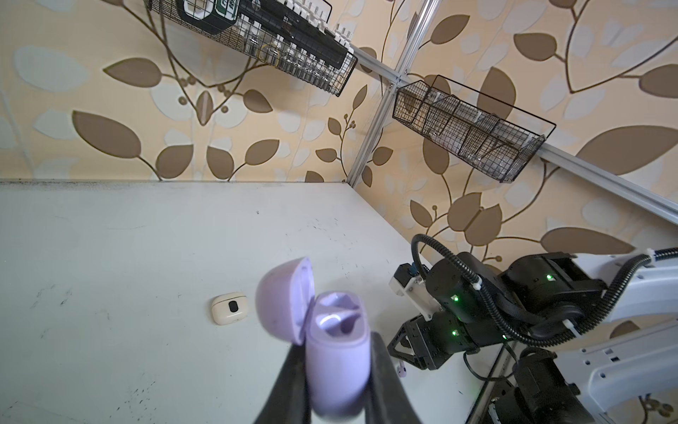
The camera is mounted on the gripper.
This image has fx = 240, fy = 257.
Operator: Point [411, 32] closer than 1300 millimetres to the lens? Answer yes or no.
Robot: Yes.
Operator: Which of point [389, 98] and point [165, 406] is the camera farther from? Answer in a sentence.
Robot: In terms of distance to the camera, between point [389, 98] and point [165, 406] the larger belongs to point [389, 98].
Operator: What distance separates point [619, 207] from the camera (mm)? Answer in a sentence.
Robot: From where the picture was taken, point [619, 207] is about 519 millimetres away.
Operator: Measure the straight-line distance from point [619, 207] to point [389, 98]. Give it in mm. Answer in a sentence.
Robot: Measured in 3D, the distance from point [619, 207] to point [389, 98] is 684 millimetres.
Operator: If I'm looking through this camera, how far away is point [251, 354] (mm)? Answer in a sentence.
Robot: Point [251, 354] has a depth from the camera of 354 millimetres.
